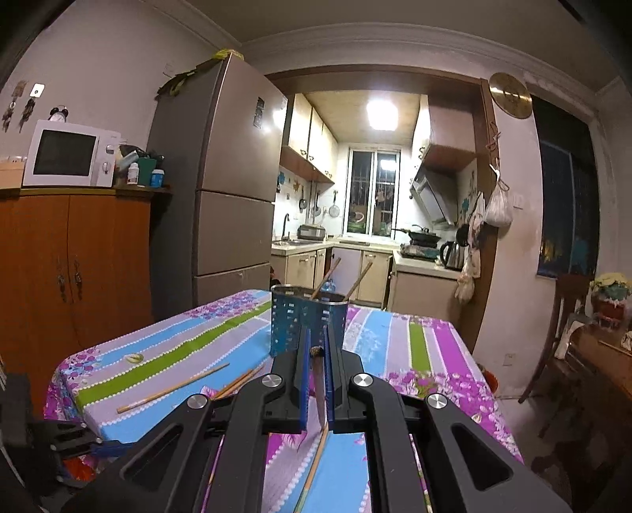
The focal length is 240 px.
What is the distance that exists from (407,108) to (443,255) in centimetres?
160.7

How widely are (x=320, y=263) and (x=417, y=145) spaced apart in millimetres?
1682

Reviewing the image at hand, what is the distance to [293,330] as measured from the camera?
0.44 m

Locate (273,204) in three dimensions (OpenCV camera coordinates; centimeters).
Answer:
(-23.7, -37.3, 136.0)

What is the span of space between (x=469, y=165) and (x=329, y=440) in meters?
2.10

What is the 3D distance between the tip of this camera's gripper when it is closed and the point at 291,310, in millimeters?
310

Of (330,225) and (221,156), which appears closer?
(221,156)

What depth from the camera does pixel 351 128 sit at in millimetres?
2769

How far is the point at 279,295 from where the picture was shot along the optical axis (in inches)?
17.28

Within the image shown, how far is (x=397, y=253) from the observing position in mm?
2389

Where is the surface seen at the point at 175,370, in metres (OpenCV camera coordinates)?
(-0.251, 0.183, 0.361)

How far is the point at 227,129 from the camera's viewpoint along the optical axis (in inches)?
34.99

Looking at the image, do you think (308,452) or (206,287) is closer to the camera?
(308,452)

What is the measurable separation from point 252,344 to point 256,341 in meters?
0.02

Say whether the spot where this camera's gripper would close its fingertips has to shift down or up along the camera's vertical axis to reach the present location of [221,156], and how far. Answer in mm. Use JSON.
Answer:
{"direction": "up", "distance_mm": 517}

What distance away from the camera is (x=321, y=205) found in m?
3.58

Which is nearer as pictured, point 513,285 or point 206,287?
point 206,287

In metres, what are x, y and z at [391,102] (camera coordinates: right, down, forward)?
(0.769, -1.680, 1.937)

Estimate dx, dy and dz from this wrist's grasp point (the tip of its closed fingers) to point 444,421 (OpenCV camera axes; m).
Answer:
(0.038, 0.009, -0.074)

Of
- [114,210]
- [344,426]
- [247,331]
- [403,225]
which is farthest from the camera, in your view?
[403,225]

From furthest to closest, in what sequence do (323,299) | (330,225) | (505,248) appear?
(330,225) > (505,248) > (323,299)

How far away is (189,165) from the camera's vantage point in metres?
0.88

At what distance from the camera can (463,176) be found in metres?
1.74

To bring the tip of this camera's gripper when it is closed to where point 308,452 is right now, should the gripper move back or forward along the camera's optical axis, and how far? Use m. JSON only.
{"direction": "forward", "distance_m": 0.107}

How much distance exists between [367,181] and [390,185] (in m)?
0.36

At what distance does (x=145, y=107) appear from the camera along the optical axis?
3.028 feet

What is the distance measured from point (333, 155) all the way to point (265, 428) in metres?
3.52
